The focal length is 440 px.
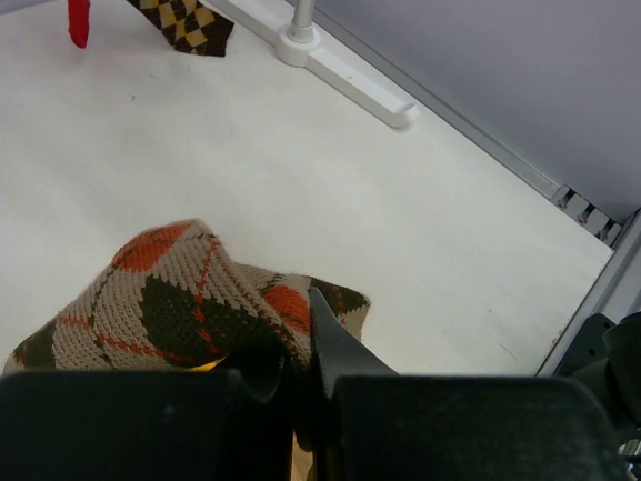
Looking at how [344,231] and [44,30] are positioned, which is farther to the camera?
[44,30]

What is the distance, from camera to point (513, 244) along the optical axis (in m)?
0.478

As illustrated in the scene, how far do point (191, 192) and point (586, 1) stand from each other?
47.9 cm

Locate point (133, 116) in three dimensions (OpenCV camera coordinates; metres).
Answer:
(-0.203, -0.135, 0.469)

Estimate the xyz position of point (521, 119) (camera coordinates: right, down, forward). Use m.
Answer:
(0.275, -0.166, 0.602)

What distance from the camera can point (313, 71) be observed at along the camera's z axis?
562 mm

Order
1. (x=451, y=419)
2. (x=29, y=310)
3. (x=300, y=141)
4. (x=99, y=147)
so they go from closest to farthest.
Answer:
(x=451, y=419), (x=29, y=310), (x=99, y=147), (x=300, y=141)

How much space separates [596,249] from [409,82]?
1.067 feet

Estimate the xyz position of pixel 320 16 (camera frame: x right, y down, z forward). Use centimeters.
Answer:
(0.0, -34.8, 67.9)

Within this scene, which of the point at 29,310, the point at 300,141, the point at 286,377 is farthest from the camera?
the point at 300,141

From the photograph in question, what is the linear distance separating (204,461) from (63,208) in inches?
16.97

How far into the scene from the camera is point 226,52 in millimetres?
555

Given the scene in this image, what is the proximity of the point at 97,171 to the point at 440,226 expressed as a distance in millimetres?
355

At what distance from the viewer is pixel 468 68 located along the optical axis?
0.621 m

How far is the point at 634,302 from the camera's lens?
0.466 metres

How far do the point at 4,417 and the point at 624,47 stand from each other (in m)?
0.627

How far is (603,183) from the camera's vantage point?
57.0 centimetres

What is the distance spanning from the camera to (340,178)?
1.571 ft

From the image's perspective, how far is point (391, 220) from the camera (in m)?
0.462

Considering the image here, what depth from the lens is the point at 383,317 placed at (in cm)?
40.0

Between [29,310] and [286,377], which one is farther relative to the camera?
[29,310]

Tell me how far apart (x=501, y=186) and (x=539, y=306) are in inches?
6.10

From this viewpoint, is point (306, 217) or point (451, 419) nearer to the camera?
point (451, 419)
